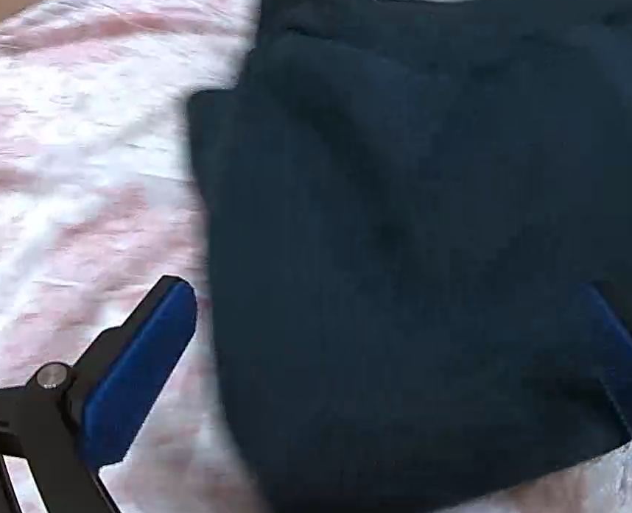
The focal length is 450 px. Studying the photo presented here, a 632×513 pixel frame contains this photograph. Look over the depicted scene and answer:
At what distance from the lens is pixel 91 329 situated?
0.202m

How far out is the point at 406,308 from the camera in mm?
179

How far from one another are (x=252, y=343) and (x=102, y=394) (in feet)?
0.354

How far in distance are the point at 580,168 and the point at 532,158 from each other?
2.5cm

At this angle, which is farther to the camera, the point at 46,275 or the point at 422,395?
the point at 46,275

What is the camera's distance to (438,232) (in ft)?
0.609

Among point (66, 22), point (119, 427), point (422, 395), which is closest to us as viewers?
point (119, 427)

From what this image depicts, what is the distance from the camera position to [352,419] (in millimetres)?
164

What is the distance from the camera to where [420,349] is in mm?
171

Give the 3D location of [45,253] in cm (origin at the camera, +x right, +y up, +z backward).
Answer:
(-15.3, -0.7, -22.3)

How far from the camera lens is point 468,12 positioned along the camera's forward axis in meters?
0.237

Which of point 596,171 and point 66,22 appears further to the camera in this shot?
point 66,22

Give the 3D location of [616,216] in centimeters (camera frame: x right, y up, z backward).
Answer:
(13.7, 1.3, -17.5)

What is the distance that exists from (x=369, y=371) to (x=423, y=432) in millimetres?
32

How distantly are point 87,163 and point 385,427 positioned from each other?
0.714 feet

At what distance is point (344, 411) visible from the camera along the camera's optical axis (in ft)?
0.542

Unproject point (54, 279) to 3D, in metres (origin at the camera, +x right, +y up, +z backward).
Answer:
(-0.141, -0.019, -0.216)

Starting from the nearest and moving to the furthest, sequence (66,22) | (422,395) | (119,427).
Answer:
(119,427) → (422,395) → (66,22)

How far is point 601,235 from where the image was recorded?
0.174 metres

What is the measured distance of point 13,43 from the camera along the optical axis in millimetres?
285

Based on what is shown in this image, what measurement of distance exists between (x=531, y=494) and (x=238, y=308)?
0.482ft

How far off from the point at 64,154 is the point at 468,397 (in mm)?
260

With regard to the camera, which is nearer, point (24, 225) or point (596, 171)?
point (596, 171)
